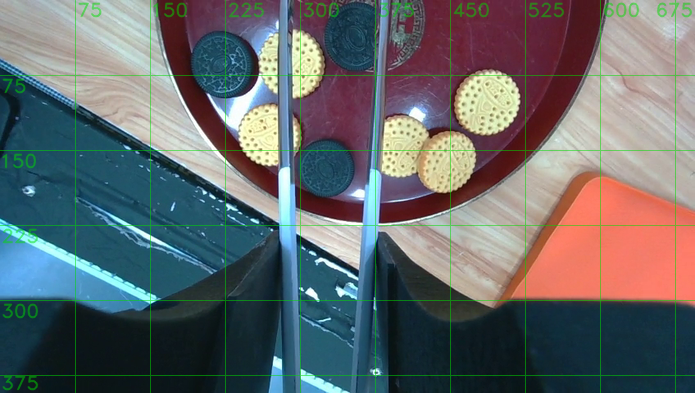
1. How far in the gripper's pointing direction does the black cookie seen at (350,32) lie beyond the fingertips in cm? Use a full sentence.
The along-axis distance from the fingertips to the black cookie seen at (350,32) works out to 16.8 centimetres.
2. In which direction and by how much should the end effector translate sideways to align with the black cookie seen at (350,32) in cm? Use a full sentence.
To be in line with the black cookie seen at (350,32), the fingertips should slide 1.0 centimetres to the right.
